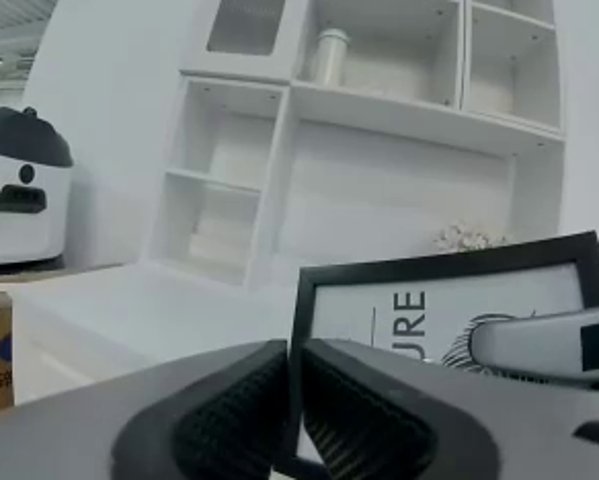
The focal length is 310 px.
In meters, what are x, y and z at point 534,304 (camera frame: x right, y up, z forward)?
(0.128, -0.039, 0.148)

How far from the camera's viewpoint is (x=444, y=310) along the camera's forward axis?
179 millimetres

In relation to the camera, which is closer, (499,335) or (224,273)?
(499,335)

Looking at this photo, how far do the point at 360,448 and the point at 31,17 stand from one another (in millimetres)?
4458

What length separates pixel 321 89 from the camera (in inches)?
25.25

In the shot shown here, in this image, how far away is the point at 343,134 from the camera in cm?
88.7

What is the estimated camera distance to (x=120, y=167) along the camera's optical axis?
100.5 cm

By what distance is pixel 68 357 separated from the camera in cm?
36.6

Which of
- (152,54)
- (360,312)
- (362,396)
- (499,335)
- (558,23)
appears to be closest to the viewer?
(362,396)

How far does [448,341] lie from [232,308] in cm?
48.4

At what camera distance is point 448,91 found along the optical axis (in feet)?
2.184

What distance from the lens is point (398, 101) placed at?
622 millimetres

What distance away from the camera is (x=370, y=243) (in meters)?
0.893

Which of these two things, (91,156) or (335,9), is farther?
(91,156)

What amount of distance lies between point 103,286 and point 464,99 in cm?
84.6

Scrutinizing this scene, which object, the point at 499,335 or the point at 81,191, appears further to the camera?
the point at 81,191

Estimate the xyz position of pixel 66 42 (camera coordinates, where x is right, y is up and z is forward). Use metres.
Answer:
(-1.089, 0.884, 1.037)

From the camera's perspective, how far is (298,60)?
65.2 centimetres

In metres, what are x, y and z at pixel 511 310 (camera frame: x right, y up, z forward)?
(0.118, -0.042, 0.155)

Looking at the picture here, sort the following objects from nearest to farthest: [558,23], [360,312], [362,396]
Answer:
[362,396], [360,312], [558,23]

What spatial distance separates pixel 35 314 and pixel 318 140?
80.6cm

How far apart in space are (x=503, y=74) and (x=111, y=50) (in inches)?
58.12

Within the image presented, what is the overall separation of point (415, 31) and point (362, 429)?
0.995 meters
